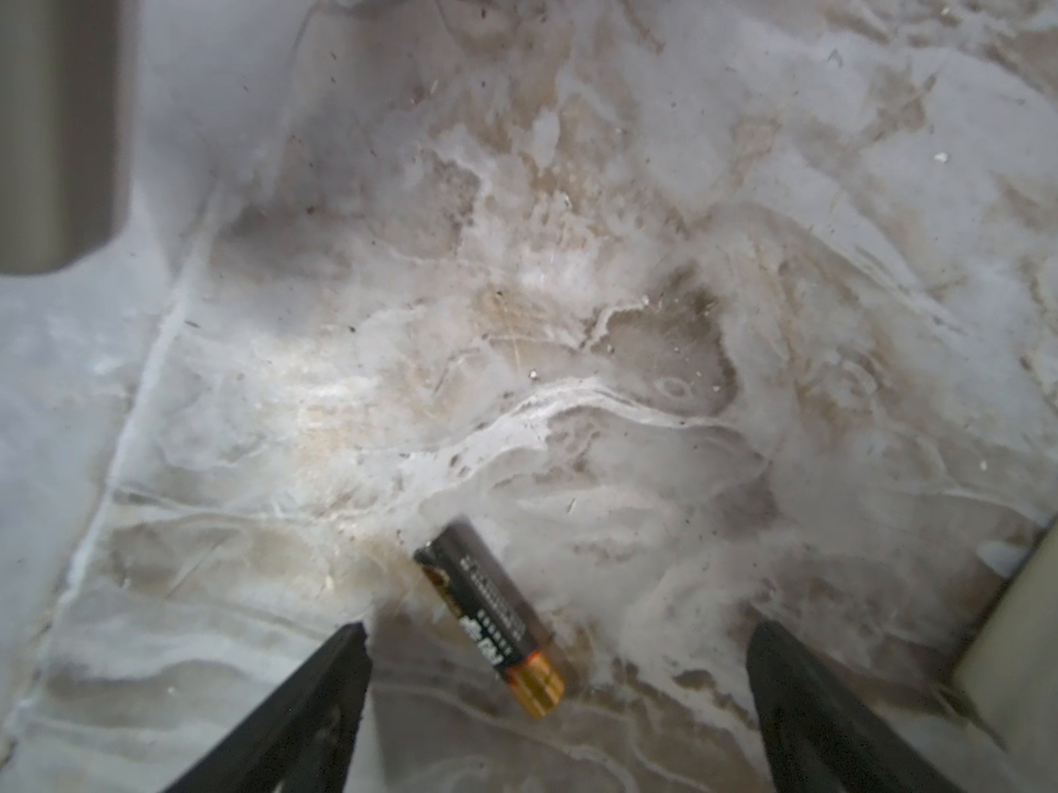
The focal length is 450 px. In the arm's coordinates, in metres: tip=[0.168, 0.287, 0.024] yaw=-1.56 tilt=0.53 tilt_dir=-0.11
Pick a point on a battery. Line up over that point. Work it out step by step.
Battery: at (467, 576)
Going straight down, the gripper lands at: (552, 622)
Gap right in the picture ~ -0.019 m
Gap up in the picture ~ 0.014 m
Picture right, in the arm's axes = (cos(yaw), sin(yaw)) = (cos(-1.56), sin(-1.56)) = (0.011, -1.000)
Picture up, in the arm's axes = (-sin(yaw), cos(yaw)) = (1.000, 0.011)
Move = gap right * picture right + gap up * picture up = -0.019 * (0.011, -1.000) + 0.014 * (1.000, 0.011) = (0.014, 0.019) m
Goal = tip + move = (0.168, 0.287) + (0.014, 0.019) = (0.182, 0.306) m
Length of the move = sqrt(0.014**2 + 0.019**2) = 0.024 m
Already lined up (within 0.02 m)? 0.024 >= 0.02, so no
